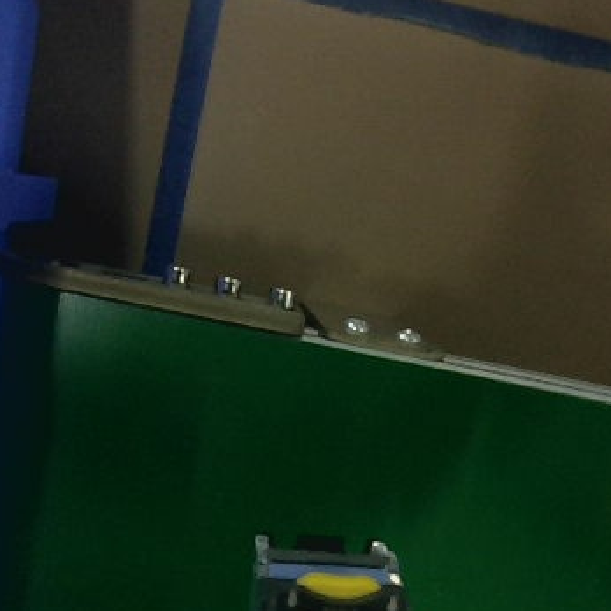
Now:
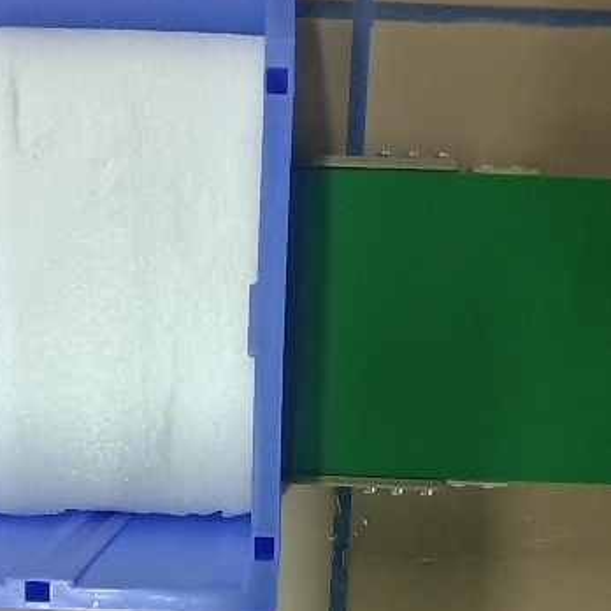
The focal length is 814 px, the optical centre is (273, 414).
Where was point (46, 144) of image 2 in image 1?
out of view
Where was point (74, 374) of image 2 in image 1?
out of view
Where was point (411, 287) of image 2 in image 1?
[190, 517]
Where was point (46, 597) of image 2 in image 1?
out of view
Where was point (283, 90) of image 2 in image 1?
out of view
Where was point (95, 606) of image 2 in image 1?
out of view
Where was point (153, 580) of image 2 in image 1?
out of view
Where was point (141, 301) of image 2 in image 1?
out of view
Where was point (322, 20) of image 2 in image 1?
out of view
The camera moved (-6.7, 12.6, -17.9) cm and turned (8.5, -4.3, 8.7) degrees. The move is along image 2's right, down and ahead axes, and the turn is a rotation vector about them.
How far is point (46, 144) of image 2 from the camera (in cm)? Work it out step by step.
Match in image 1: out of view, so can't triangulate
Depth by eye ≈ 43.1 cm
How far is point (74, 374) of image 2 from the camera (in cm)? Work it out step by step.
Match in image 1: out of view, so can't triangulate
Depth by eye ≈ 44.0 cm
